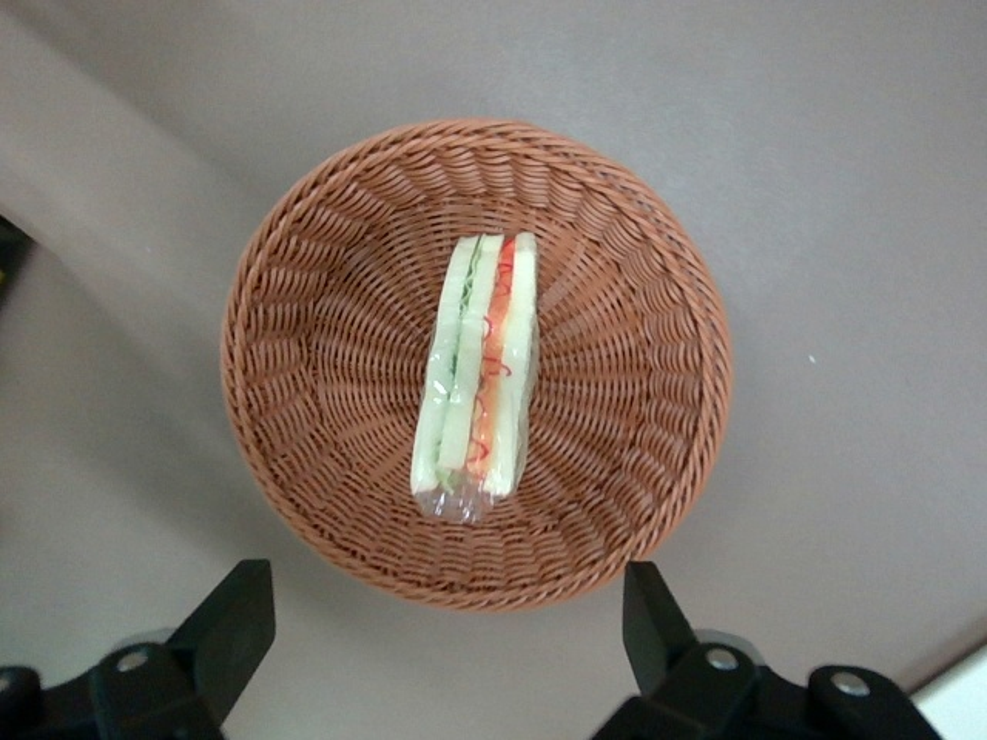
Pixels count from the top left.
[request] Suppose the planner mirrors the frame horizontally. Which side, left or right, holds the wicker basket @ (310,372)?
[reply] right
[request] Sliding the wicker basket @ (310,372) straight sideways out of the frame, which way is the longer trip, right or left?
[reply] right
